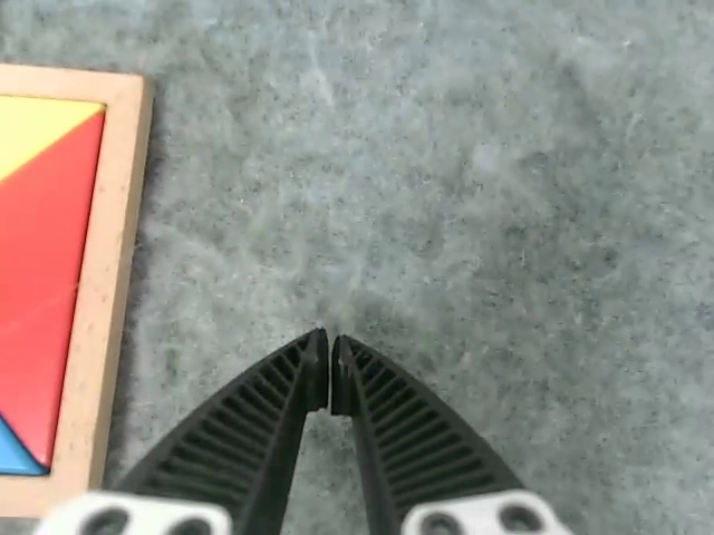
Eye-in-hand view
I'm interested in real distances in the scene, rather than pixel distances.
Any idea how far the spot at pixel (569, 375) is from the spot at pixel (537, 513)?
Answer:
78 mm
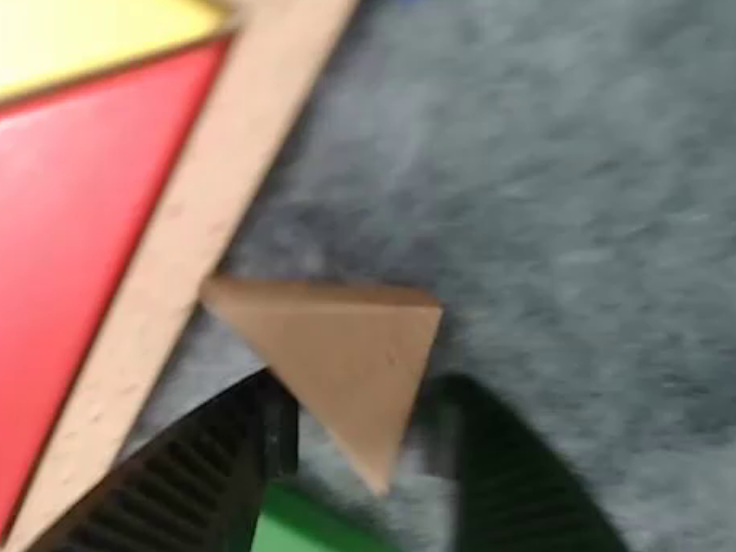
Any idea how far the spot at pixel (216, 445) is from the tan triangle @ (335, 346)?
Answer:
22 mm
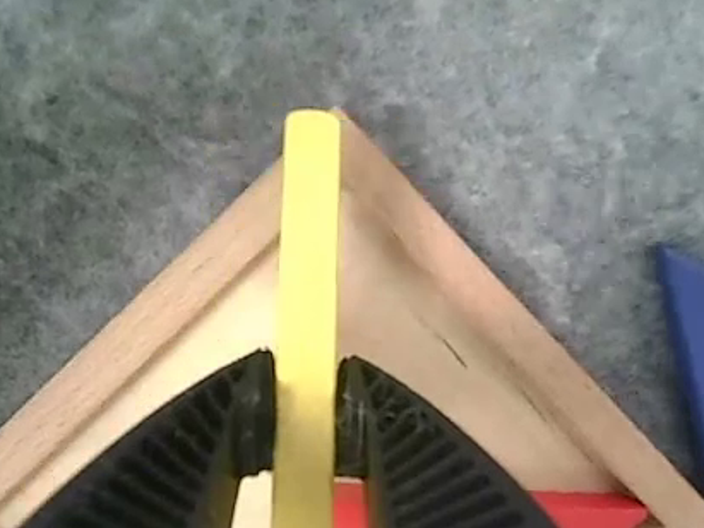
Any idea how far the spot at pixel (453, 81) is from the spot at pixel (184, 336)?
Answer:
76 mm
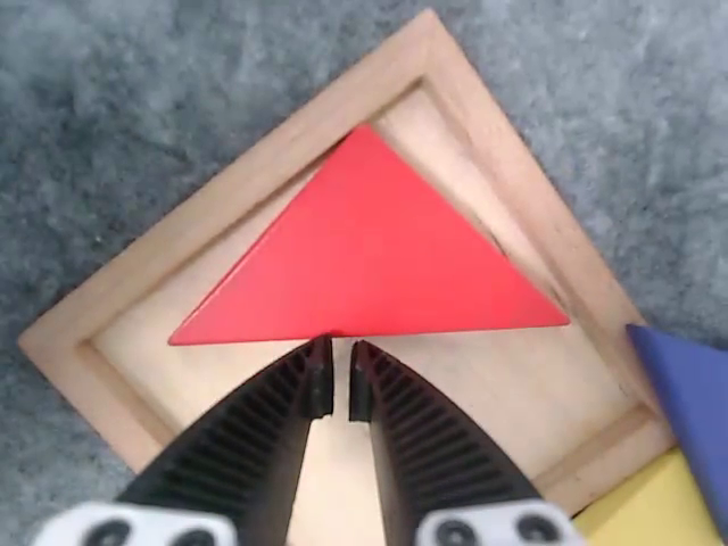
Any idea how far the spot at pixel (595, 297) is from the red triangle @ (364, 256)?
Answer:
56 mm
